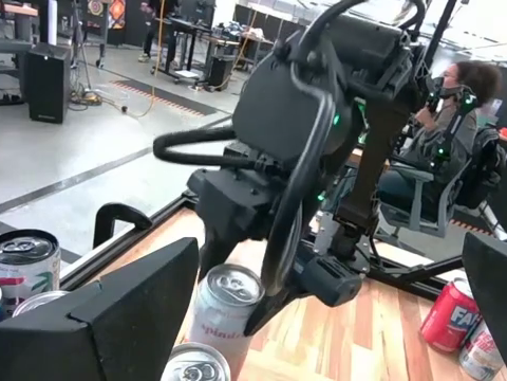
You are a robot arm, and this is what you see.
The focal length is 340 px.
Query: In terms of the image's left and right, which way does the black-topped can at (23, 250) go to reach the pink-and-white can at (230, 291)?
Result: right
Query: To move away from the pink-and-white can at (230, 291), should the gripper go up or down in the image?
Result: up
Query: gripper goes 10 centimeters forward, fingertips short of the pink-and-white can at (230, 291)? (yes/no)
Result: Yes.
